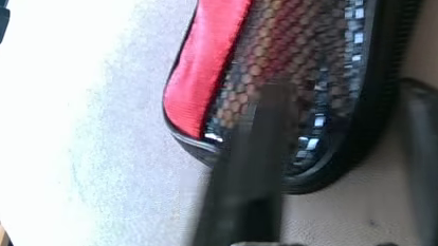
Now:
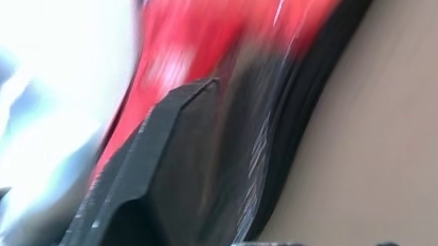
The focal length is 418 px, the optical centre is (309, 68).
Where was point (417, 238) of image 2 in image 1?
out of view
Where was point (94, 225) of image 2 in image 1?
on the gripper
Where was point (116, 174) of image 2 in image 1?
on the gripper
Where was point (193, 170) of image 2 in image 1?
on the gripper
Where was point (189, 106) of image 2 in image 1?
on the gripper
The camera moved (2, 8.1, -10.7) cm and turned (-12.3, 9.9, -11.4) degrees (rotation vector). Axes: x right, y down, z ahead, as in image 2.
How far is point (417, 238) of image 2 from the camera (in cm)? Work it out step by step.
In image 1: out of view, so can't triangulate
Depth by eye ~ 18.6 cm
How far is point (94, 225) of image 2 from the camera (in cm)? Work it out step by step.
In image 1: it moves with the camera, so can't triangulate
Depth by eye ~ 7.0 cm
